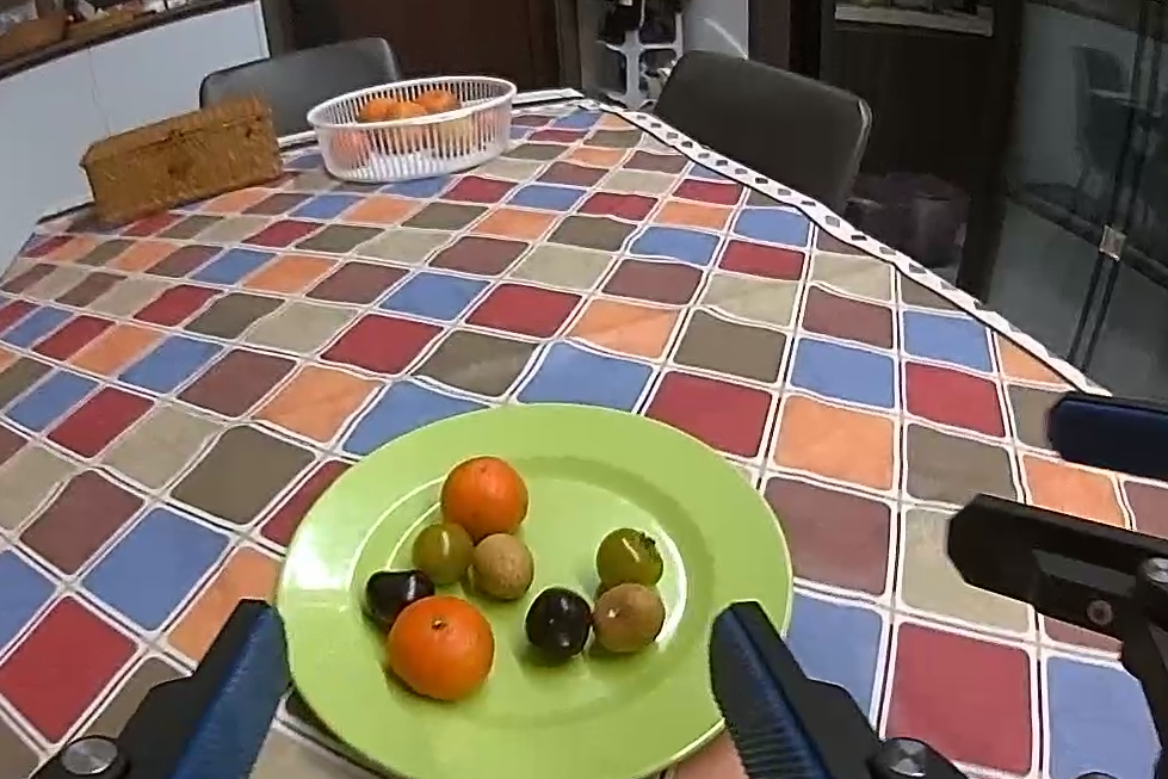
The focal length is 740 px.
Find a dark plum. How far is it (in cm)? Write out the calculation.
Pixel: (557, 623)
Edge pixels: (560, 587), (560, 665)
Apparent size = 665 - 587 = 78 px
Actual size ≈ 3.1 cm
Distance = focal length * actual size / apparent size = 740 * 3.1 / 78 = 29.4 cm
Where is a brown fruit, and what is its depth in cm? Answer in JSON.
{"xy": [629, 617], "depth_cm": 27.1}
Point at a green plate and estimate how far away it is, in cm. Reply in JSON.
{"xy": [603, 722], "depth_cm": 25.0}
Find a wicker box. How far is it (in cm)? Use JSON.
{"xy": [181, 173], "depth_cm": 82.8}
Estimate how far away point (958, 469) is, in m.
0.352
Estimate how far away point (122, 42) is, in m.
1.511
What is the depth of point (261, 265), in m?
0.646
